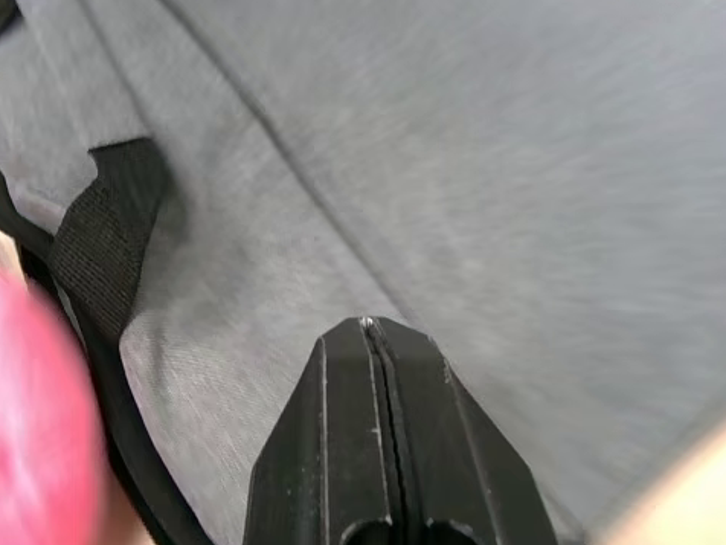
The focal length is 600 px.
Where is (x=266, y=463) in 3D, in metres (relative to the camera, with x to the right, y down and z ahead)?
(-0.011, 0.021, 0.065)

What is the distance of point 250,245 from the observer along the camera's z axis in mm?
161

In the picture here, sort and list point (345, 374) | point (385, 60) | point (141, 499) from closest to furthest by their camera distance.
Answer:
point (345, 374)
point (141, 499)
point (385, 60)

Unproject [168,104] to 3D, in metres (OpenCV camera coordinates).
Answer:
(-0.060, -0.052, 0.181)

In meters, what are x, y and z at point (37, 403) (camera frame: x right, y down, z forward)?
(-0.081, 0.033, 0.141)

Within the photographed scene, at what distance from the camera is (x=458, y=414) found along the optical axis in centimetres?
6.8

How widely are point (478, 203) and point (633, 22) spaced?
0.258 ft

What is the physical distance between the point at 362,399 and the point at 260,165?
11.7 centimetres

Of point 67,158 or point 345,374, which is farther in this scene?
point 67,158

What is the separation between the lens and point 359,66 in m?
0.19

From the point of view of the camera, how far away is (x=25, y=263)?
0.535 ft

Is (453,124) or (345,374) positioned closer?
(345,374)

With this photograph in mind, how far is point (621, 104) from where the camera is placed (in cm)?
17.2

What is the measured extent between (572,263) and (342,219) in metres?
0.06

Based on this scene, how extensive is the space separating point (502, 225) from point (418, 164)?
0.097ft

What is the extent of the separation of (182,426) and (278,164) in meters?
0.08

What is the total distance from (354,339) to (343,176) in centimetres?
9.8

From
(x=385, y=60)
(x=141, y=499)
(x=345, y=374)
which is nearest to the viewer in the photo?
(x=345, y=374)

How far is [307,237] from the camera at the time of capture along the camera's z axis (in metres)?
0.16

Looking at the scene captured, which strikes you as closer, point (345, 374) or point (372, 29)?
point (345, 374)

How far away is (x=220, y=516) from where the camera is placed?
0.13 meters

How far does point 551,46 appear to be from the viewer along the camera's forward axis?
0.18 metres

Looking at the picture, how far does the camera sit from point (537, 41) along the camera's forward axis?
18.4 cm
